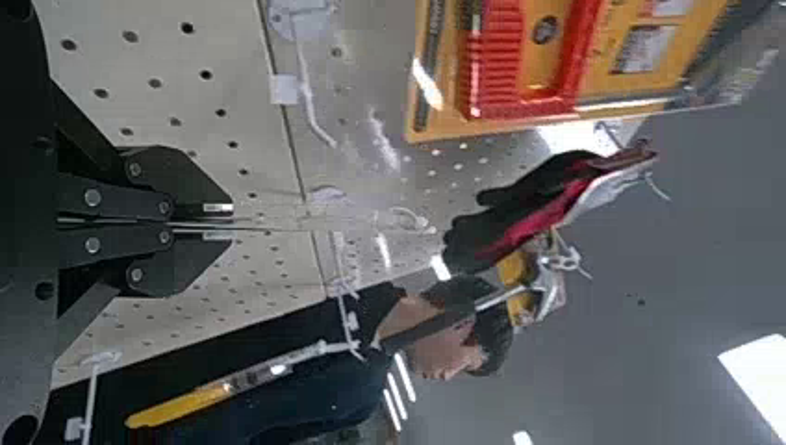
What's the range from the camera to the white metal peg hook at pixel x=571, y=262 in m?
about 0.552 m

